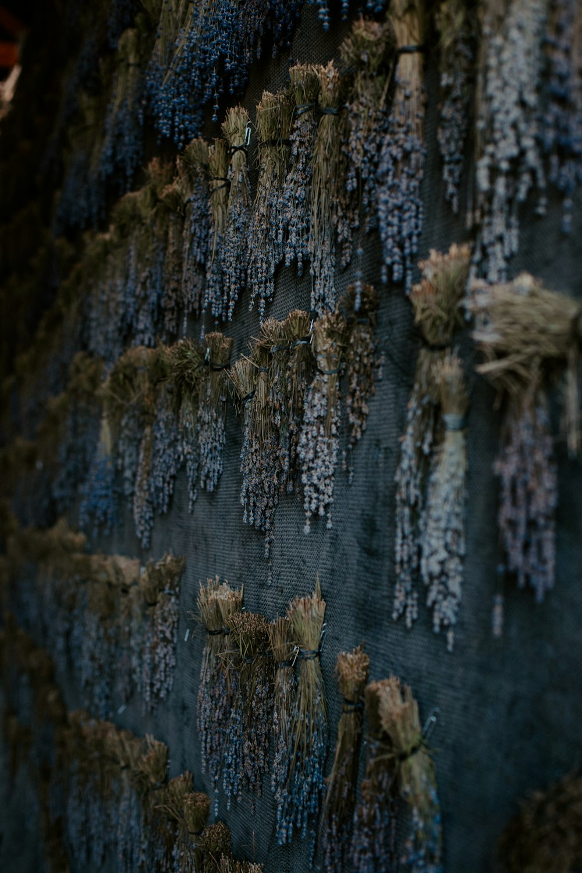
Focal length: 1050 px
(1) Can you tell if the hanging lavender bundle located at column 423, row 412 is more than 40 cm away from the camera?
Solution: Yep.
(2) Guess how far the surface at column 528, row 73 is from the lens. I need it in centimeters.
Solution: 87.4 cm.
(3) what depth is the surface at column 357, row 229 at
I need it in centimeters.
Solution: 110.2 cm.
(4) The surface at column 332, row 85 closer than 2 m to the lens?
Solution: Yep.
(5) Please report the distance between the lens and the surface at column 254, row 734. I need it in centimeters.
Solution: 118.8 cm.
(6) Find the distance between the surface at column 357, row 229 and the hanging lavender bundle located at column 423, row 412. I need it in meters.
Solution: 0.240 m.
